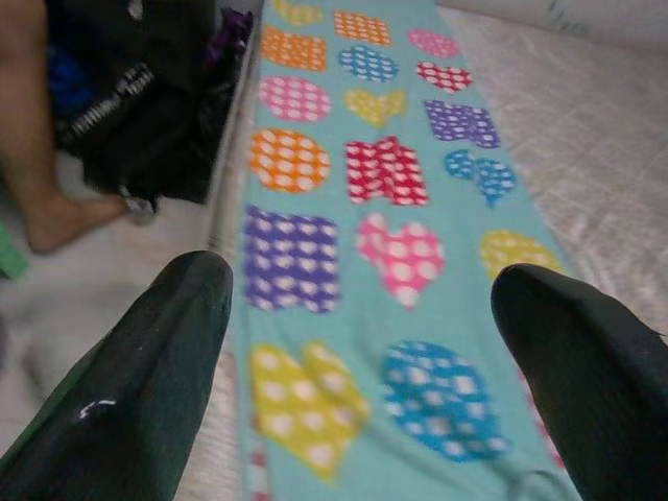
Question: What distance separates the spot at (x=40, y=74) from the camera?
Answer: The depth is 76 cm.

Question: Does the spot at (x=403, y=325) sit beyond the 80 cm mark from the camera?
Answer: No

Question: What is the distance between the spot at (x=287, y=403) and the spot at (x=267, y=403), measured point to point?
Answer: That's roughly 2 cm.

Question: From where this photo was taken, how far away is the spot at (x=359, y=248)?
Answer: I'd say 52 cm.

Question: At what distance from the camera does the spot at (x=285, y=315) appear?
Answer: Around 44 cm.

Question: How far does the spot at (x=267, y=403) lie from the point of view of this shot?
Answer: It's 38 cm away.

